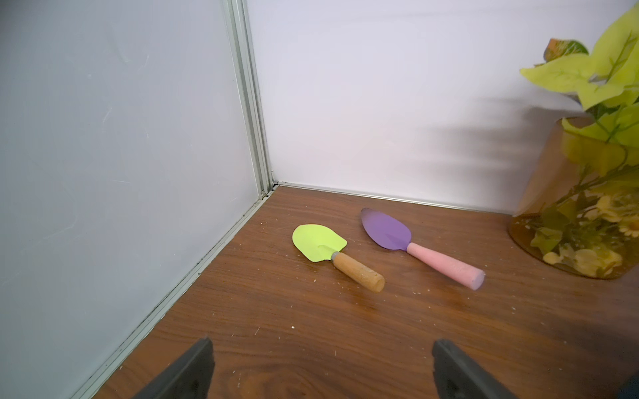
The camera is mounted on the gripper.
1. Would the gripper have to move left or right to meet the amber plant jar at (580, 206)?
right
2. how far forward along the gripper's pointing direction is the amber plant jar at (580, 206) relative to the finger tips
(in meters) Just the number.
0.205
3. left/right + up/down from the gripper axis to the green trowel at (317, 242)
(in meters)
left: 0.004, down: 0.117
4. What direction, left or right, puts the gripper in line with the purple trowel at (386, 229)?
right
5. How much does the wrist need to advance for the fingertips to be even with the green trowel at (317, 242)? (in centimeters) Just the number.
25.4
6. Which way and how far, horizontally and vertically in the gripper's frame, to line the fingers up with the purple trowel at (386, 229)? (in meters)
right: 0.118, down: 0.109
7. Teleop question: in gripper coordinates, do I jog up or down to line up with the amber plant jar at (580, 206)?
down
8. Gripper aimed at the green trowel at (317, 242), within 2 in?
no
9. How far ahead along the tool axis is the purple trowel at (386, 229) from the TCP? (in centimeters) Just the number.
28.1
